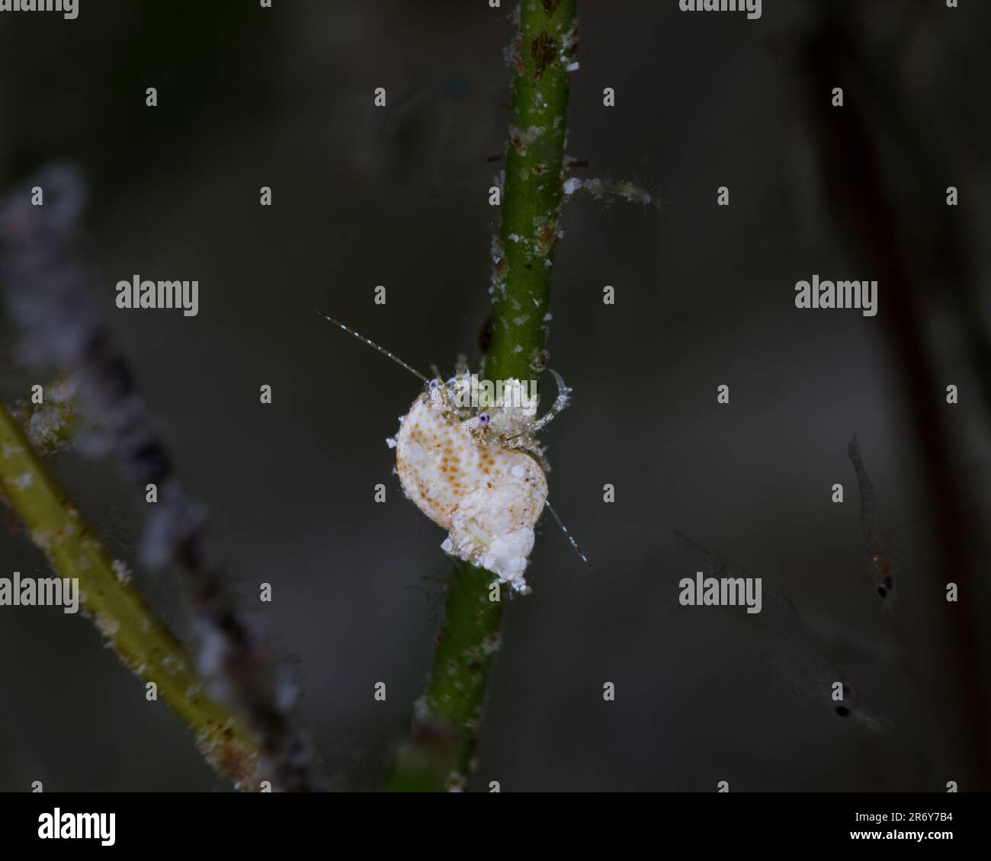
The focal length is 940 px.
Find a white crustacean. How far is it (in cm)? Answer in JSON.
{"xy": [476, 468], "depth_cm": 3.6}
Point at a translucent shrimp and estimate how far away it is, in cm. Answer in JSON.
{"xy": [793, 651], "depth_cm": 4.3}
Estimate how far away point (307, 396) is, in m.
0.046
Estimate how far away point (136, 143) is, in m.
0.042
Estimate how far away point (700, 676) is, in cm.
4.7
